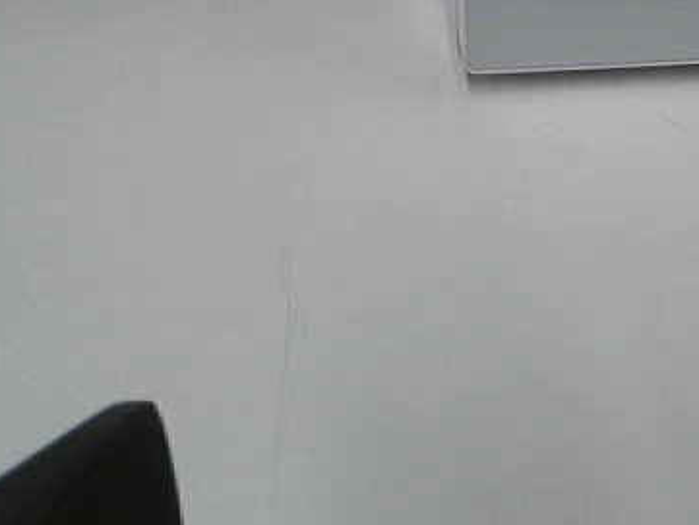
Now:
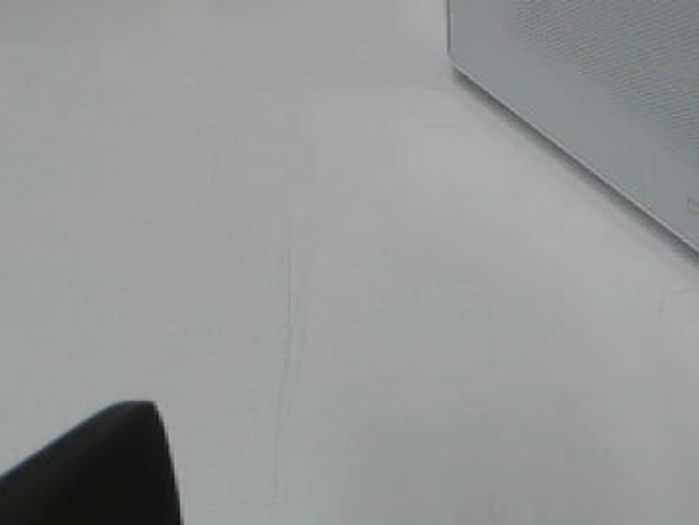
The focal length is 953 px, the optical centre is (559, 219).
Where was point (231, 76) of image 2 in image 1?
[230, 76]
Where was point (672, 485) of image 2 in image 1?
[672, 485]
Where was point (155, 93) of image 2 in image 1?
[155, 94]
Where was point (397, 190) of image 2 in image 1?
[397, 190]
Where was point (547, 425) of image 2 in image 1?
[546, 425]
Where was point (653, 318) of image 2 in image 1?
[653, 318]
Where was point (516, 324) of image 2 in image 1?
[515, 324]
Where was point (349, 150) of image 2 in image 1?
[349, 150]
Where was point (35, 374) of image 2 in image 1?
[35, 375]
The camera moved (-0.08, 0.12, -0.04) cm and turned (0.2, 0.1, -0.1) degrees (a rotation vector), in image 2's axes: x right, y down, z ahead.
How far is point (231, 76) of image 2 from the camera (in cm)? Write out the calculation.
In image 1: (230, 76)
Lens distortion: small
Without the rotation = (230, 76) rotated by (-0.2, -0.1, 0.1) degrees = (229, 79)
Shift in y = 79 - 76 = 3 px, too small to triangulate
Depth ≈ 53.6 cm
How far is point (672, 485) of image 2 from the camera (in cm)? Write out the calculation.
In image 1: (672, 485)
Lens distortion: small
Without the rotation = (672, 485) rotated by (-0.2, -0.1, 0.1) degrees = (670, 489)
Shift in y = 489 - 485 = 4 px, too small to triangulate
Depth ≈ 38.9 cm
